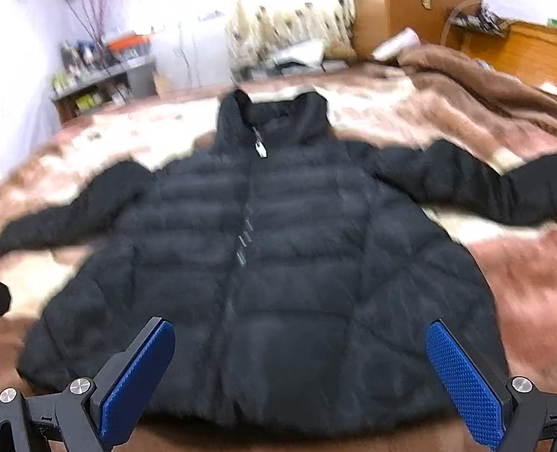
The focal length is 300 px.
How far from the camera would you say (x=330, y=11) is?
166.6 centimetres

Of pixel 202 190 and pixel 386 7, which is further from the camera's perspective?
pixel 386 7

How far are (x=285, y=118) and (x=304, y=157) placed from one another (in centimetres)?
20.9

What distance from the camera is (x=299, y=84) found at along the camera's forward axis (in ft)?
3.74

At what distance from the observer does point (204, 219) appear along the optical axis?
0.42 metres

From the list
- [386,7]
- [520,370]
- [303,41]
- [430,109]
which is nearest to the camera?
[520,370]

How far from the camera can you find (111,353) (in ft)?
0.83

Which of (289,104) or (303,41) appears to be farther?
(303,41)

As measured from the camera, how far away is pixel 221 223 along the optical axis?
0.42 m

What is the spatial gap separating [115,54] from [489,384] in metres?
2.46

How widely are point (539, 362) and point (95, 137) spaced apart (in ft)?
4.45

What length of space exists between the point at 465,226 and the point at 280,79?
1159 millimetres

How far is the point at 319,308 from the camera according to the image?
0.27 meters

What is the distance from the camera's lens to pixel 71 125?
43.85 inches

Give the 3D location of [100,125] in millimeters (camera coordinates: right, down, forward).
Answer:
(-763, -429, 1073)

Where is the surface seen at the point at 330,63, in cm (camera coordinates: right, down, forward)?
(31.8, -104.1, 170.4)

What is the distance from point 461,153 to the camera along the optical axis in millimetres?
437

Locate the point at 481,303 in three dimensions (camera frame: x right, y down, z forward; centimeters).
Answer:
(18.2, 6.9, 21.9)

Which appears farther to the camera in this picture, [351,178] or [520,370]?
[351,178]

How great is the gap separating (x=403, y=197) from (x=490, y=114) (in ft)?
1.45

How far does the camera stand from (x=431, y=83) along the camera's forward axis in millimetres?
756

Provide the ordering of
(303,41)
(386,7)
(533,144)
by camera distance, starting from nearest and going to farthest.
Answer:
(533,144), (386,7), (303,41)

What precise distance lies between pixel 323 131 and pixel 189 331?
48.1 centimetres
